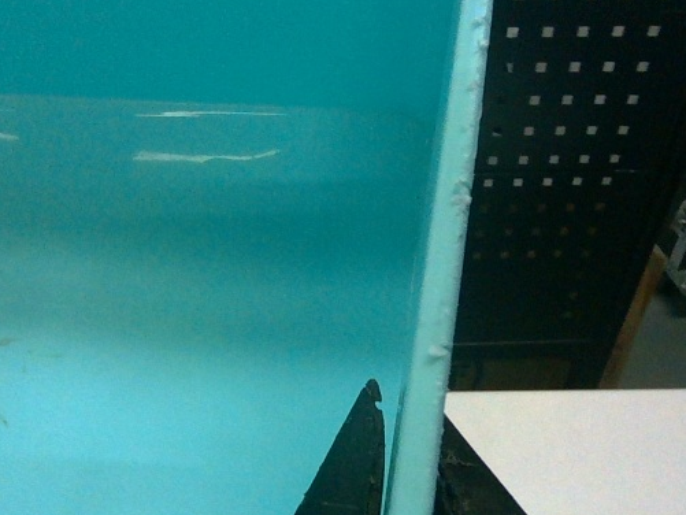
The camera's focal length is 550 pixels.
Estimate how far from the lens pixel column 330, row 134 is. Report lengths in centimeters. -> Pixel column 330, row 134 sits about 18.4 cm away.
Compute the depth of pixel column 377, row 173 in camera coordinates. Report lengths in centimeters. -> The camera is 17.9 cm from pixel column 377, row 173.
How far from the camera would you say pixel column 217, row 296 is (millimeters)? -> Maybe 173 mm.
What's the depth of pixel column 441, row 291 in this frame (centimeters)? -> 6.9 cm, roughly.
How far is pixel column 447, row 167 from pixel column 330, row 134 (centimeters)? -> Just about 12.3 cm.
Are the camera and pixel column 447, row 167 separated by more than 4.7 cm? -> Yep.
